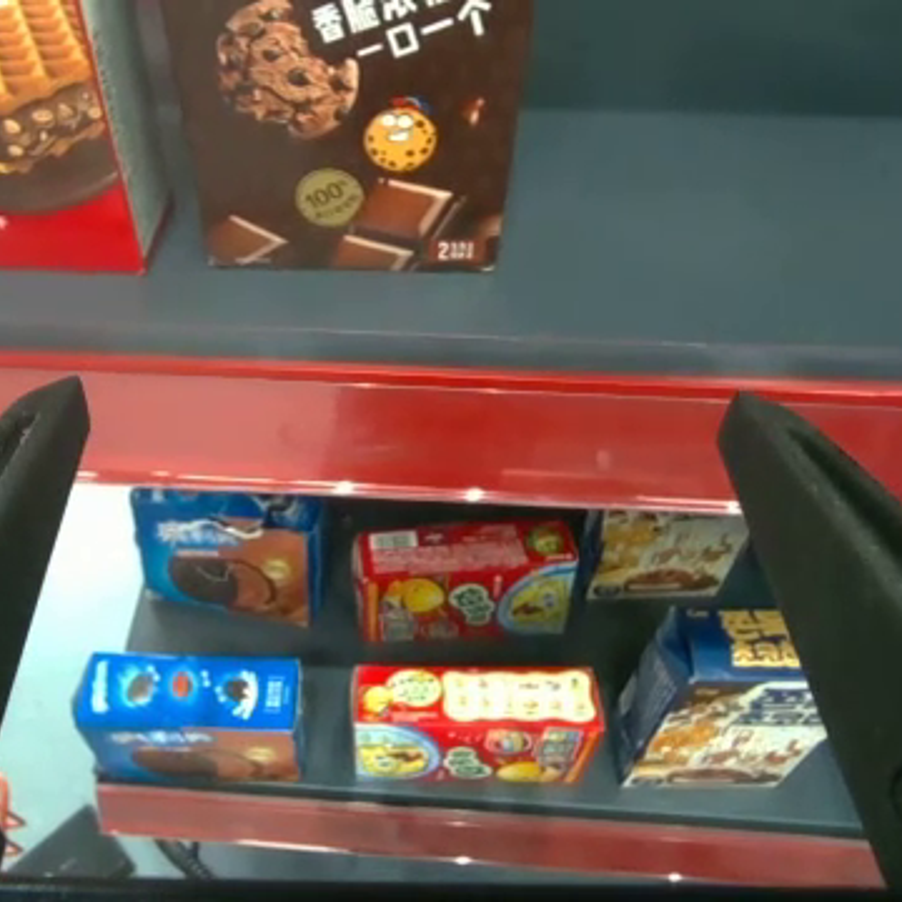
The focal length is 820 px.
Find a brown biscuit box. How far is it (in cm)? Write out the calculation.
Pixel: (352, 96)
Edges: (189, 135), (514, 135)
Size in the image = 514 − 189 = 325 px
True size ≈ 8.8 cm
Distance = focal length × true size / size in the image = 820 × 8.8 / 325 = 22.2 cm
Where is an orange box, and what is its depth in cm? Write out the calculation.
Pixel: (452, 722)
Edges: (356, 722), (604, 725)
Size in the image = √((604 − 356)² + (725 − 722)²) = 248 px
True size ≈ 15.0 cm
Distance = focal length × true size / size in the image = 820 × 15.0 / 248 = 49.6 cm
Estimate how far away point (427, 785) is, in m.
0.54
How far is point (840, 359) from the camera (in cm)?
22.2
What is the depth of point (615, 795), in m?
0.53
